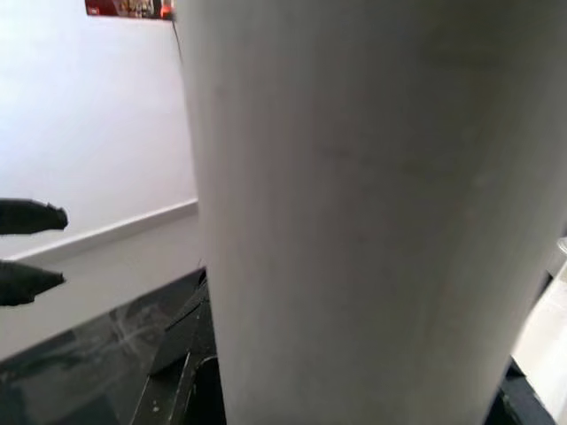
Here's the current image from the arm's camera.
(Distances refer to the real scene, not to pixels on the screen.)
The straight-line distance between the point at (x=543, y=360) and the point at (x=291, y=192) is thirty-five centimetres.
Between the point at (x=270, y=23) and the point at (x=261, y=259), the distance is three centimetres.
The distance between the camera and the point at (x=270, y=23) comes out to four centimetres.
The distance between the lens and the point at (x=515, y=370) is seven centimetres.
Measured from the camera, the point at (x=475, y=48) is four centimetres away.
